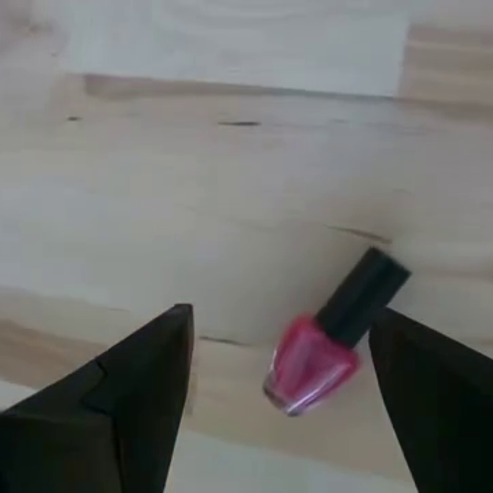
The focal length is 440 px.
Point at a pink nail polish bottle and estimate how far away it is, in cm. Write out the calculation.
Location: (317, 362)
Edge pixels: (270, 400), (403, 267)
Apparent size = sqrt((403 - 270)^2 + (400 - 267)^2) = 188 px
Physical size ≈ 6.6 cm
Depth = focal length * physical size / apparent size = 440 * 6.6 / 188 = 15.4 cm
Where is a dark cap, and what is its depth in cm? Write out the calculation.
Location: (369, 288)
Edge pixels: (329, 338), (391, 259)
Apparent size = sqrt((391 - 329)^2 + (338 - 259)^2) = 100 px
Physical size ≈ 3.3 cm
Depth = focal length * physical size / apparent size = 440 * 3.3 / 100 = 14.5 cm
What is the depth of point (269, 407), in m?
0.175
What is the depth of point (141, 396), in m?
0.069
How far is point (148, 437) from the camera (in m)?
0.073
